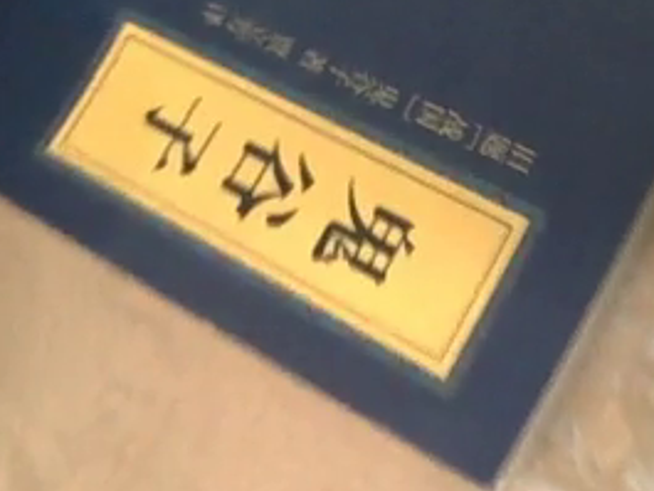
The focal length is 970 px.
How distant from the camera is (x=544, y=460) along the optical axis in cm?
16.8

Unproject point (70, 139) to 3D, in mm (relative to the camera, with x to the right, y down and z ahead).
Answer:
(-50, -21, 194)

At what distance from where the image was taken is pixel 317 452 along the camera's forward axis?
18.9cm

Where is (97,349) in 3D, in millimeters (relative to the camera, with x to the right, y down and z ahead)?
(-50, 23, 215)

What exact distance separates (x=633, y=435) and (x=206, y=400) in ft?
0.284

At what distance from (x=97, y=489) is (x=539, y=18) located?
13.5 centimetres

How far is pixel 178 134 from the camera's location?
185 mm

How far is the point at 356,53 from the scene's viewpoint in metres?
0.174

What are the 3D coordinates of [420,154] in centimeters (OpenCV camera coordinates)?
(1.6, -1.6, 16.7)

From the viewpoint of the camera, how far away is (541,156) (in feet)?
0.520

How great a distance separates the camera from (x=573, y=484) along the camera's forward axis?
166 millimetres

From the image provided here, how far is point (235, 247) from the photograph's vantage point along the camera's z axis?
0.177 meters

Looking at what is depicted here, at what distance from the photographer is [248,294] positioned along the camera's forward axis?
0.174 metres

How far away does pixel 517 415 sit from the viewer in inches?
6.08

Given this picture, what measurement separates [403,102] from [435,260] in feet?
0.093

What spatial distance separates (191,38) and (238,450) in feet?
0.269

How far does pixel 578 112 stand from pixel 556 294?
3.0cm
